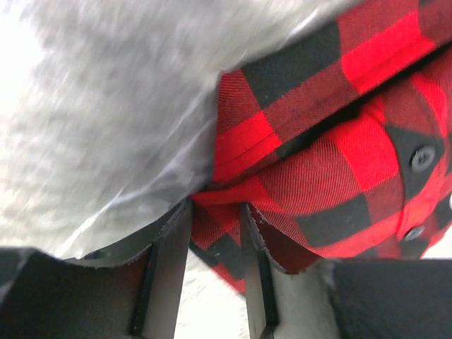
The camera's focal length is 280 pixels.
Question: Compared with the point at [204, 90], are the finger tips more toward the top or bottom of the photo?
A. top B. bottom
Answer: B. bottom

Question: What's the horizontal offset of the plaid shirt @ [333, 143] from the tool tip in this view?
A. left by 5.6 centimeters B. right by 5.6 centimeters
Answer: B. right by 5.6 centimeters

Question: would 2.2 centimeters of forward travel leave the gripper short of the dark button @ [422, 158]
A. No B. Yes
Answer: A. No

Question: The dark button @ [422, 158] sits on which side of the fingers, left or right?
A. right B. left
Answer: A. right

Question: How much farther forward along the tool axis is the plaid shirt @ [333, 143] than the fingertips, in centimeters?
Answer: 1.1 centimeters

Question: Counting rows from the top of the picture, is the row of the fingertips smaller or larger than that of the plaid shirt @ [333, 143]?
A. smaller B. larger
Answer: B. larger

